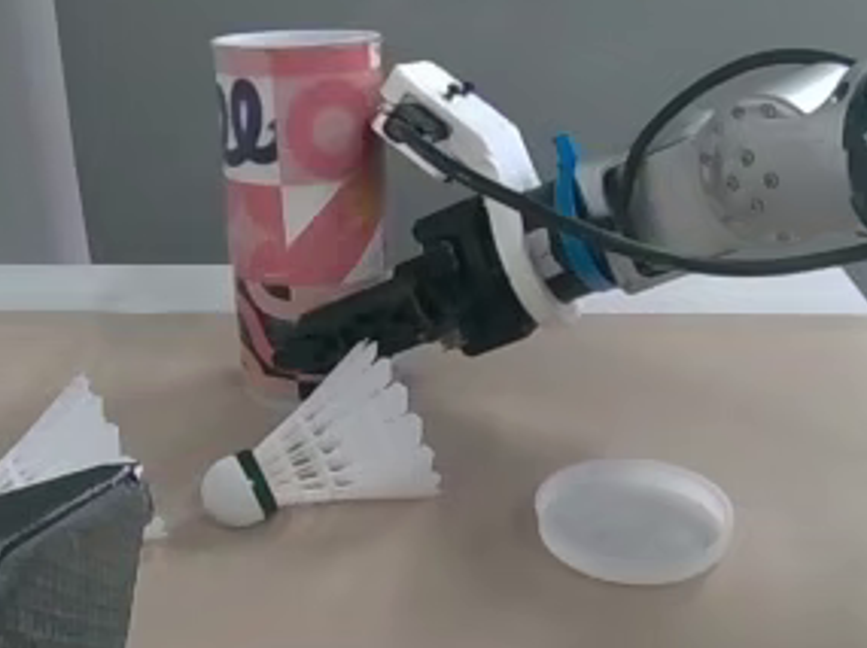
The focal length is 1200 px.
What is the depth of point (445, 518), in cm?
46.8
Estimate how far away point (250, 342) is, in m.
0.526
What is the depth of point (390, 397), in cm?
44.6
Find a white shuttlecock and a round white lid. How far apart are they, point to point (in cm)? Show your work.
White shuttlecock: at (354, 436), depth: about 44.3 cm
Round white lid: at (637, 521), depth: about 44.1 cm
Offset in the image plane: about 10.9 cm
Depth offset = 44.3 - 44.1 = 0.2 cm
Straight-line distance = sqrt(offset in the image plane^2 + depth offset^2) = sqrt(10.9^2 + 0.2^2) = 10.9 cm
